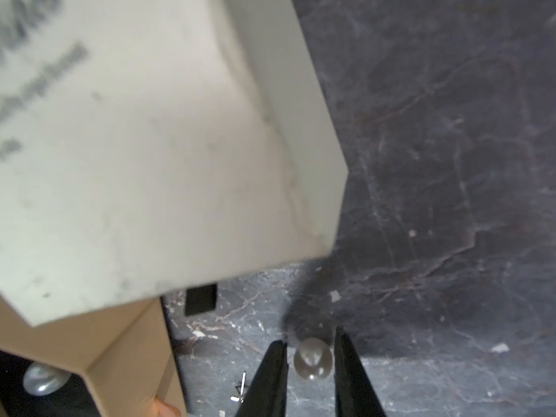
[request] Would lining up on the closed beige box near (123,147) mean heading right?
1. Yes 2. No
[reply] 2. No
